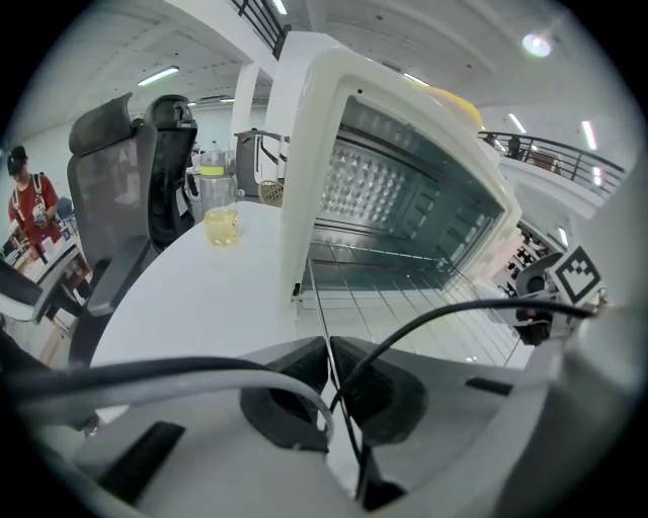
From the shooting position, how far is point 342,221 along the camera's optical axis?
0.415 m

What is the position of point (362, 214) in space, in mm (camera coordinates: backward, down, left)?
(-412, -126, -103)

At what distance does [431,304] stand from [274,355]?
305 millimetres

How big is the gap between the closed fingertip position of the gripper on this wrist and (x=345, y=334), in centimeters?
8.6

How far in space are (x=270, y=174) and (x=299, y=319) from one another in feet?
8.984

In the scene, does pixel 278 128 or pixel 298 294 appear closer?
pixel 298 294

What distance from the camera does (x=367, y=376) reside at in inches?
2.55

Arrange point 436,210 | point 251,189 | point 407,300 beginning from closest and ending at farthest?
point 407,300, point 436,210, point 251,189

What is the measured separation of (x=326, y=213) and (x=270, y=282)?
243 mm

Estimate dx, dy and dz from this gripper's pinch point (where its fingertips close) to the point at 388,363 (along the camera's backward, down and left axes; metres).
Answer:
(0.051, -0.006, -0.020)

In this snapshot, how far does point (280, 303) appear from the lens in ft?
0.651

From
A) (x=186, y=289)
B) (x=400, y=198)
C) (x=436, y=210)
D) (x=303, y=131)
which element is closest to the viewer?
(x=303, y=131)

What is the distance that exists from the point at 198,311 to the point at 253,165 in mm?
2645

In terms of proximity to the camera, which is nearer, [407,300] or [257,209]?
[407,300]

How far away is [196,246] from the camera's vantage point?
252 millimetres

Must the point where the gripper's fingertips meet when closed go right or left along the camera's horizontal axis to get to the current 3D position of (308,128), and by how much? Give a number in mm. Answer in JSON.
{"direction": "left", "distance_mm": 19}

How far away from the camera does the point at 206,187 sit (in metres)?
0.201

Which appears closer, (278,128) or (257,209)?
(257,209)

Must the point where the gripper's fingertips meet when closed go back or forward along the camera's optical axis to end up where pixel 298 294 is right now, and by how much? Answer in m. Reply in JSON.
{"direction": "forward", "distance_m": 0.090}

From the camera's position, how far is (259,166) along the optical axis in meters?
2.100

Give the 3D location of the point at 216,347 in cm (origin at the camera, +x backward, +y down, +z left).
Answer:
(-13.9, 10.2, 12.7)

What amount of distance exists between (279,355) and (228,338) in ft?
0.431

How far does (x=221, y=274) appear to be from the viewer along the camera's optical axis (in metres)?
0.219

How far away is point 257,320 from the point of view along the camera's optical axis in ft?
0.587

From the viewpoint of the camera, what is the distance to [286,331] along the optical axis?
17.6cm

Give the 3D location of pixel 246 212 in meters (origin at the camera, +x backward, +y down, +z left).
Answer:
(-0.400, -0.135, 0.231)

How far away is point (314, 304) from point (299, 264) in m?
0.073
